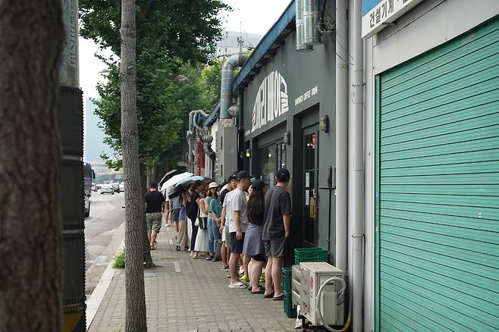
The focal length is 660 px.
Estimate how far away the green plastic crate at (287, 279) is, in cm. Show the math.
Edges: (286, 267), (286, 295)
Physical span ≈ 39.3 cm
Span in the image = 295 − 267 = 28 px
Distance from the camera = focal length × physical span ÷ span in the image = 660 × 39.3 ÷ 28 = 926.4 cm
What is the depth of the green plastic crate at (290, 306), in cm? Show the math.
Edges: (289, 291), (291, 318)
Physical span ≈ 36.4 cm
Span in the image = √((291 − 289)² + (318 − 291)²) = 27 px
Distance from the camera = focal length × physical span ÷ span in the image = 660 × 36.4 ÷ 27 = 889.8 cm
